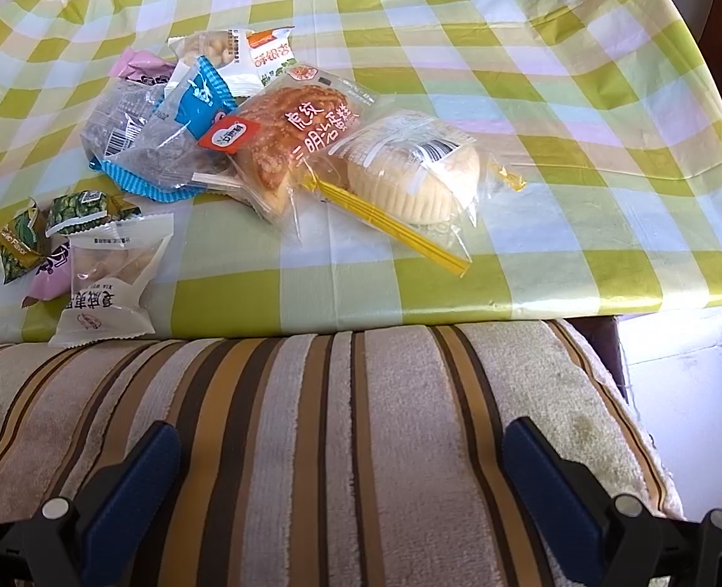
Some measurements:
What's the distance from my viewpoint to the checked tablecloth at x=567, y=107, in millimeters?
Around 293 millimeters
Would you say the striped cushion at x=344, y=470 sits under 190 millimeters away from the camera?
Yes
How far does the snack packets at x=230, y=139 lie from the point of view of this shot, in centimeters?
Around 18.0 centimeters
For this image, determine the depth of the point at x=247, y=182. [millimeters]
Around 190 millimeters
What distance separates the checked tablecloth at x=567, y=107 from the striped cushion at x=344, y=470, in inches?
Around 13.8 inches
